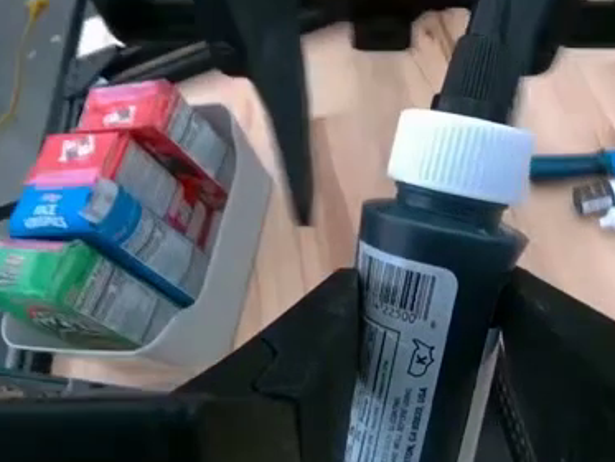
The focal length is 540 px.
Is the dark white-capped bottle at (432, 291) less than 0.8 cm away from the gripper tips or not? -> nope
